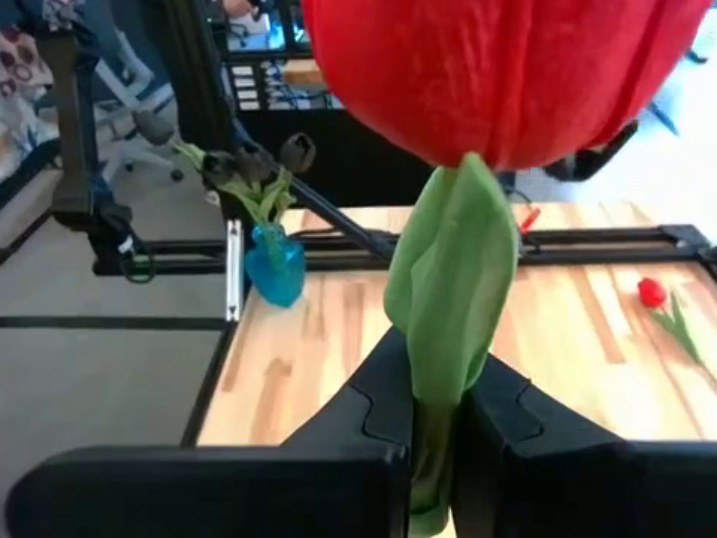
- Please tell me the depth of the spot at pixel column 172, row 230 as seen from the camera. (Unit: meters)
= 2.633
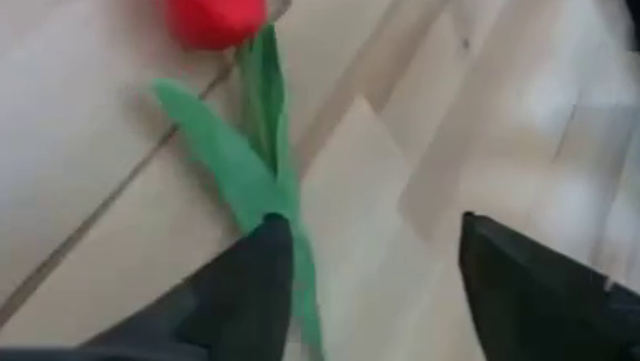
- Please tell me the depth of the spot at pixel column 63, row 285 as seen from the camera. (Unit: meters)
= 0.136
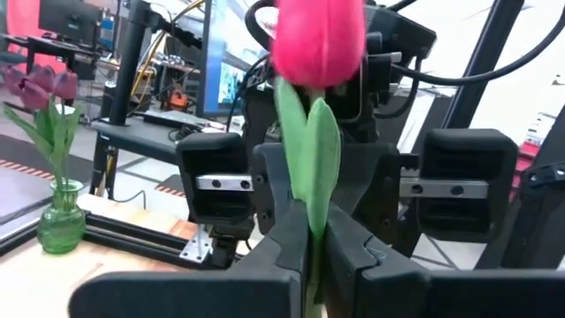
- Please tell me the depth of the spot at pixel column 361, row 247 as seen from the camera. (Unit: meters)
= 0.068
